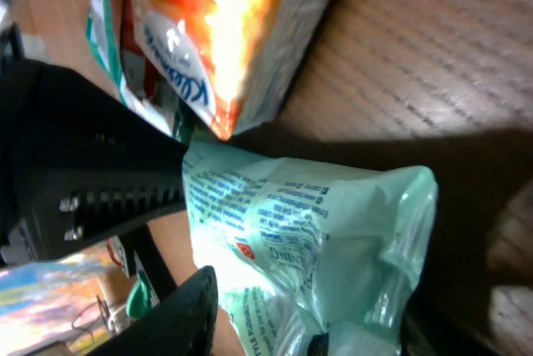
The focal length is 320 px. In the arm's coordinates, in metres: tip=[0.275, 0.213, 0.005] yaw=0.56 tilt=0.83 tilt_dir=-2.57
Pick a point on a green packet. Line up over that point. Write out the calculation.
Green packet: pixel (311, 228)
Spot straight below the gripper: (295, 294)
Offset right in the picture ≈ 0.005 m
Offset up in the picture ≈ 0.026 m
Picture right, in the arm's axes = (cos(yaw), sin(yaw)) = (cos(0.56), sin(0.56)) = (0.847, 0.531)
Picture up, in the arm's axes = (-sin(yaw), cos(yaw)) = (-0.531, 0.847)
Move = offset right · picture right + offset up · picture up = 0.005 · (0.847, 0.531) + 0.026 · (-0.531, 0.847) = (-0.010, 0.025) m
New position = tip + move = (0.275, 0.213) + (-0.010, 0.025) = (0.265, 0.238) m
Distance to move = √((-0.010)² + 0.025²) = 0.027 m
Lined up before the move (within 0.02 m)? 0.027 ≥ 0.02, so no
